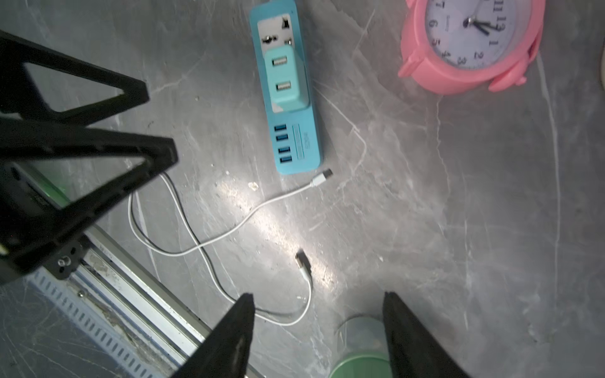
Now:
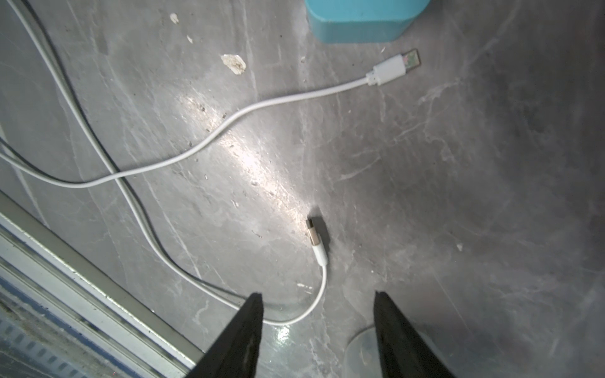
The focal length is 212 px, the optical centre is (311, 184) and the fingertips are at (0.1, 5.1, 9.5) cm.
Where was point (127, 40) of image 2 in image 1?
[208, 184]
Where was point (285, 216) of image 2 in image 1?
[284, 255]
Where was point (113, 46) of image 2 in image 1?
[201, 187]
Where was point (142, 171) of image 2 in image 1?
[212, 242]
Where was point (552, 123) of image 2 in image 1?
[401, 189]
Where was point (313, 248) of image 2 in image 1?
[300, 271]
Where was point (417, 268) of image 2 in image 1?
[362, 276]
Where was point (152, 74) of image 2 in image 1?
[218, 196]
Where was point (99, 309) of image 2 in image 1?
[181, 333]
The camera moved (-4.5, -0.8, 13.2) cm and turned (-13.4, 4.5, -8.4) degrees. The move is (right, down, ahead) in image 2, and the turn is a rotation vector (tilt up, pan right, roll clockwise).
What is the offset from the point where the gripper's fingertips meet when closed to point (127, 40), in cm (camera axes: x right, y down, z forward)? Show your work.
In image 1: (208, 184)
Lens distortion: small, but non-square pixels can throw off triangulation
Depth: about 11.7 cm
Right of the camera: about -10.3 cm
Down from the camera: about -7.4 cm
From the fingertips = (right, down, depth) - fingertips = (-10.3, -7.4, 11.7) - (0.1, 5.1, 9.5) = (-10.4, -12.5, 2.2) cm
Between the fingers? no
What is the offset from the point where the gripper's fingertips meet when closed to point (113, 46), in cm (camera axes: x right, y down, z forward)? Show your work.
In image 1: (201, 187)
Lens distortion: small, but non-square pixels can throw off triangulation
Depth: about 11.8 cm
Right of the camera: about -11.1 cm
Down from the camera: about -7.2 cm
From the fingertips = (right, down, depth) - fingertips = (-11.1, -7.2, 11.8) - (0.1, 5.1, 9.5) = (-11.2, -12.3, 2.3) cm
Between the fingers? no
